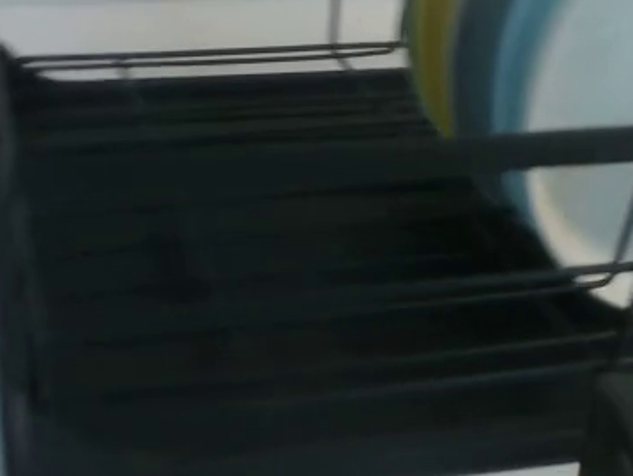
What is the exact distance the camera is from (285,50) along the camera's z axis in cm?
59.4

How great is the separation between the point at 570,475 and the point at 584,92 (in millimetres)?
135

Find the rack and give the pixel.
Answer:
(239, 376)

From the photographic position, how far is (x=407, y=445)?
1.226ft

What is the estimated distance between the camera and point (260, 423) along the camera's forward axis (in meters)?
0.37

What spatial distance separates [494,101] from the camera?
1.235 feet

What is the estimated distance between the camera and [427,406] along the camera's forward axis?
385 mm

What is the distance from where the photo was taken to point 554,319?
43.2 cm

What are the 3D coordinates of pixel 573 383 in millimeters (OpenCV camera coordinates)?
(95, 54, 405)

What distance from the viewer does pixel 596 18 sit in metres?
0.38

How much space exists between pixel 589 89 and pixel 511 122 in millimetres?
34

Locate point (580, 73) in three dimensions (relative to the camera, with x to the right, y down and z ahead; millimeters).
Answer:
(93, -58, 383)

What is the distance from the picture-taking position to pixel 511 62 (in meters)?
0.37
